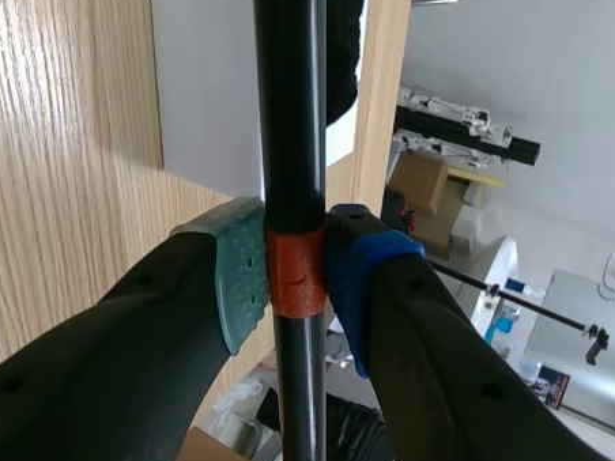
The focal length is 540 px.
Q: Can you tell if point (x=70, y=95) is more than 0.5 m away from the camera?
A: No.
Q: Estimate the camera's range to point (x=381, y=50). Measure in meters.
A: 0.55 m.
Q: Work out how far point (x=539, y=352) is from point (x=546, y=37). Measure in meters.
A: 1.52 m.
